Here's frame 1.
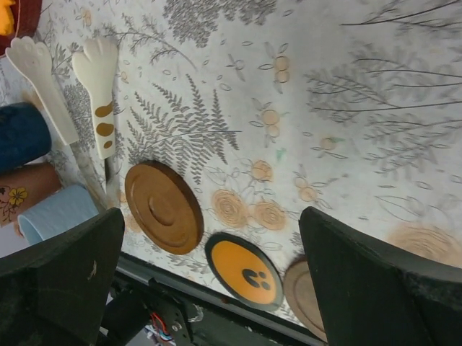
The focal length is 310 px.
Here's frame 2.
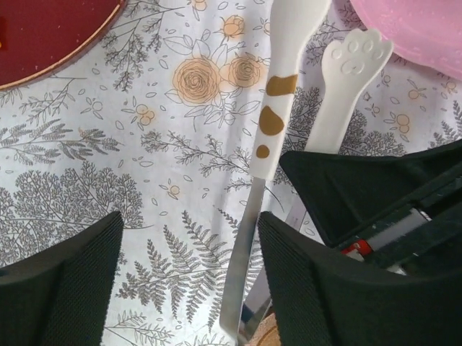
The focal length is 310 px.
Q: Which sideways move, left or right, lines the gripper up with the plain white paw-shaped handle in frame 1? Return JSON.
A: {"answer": "left"}
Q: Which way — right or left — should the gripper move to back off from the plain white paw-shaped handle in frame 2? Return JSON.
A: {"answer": "left"}
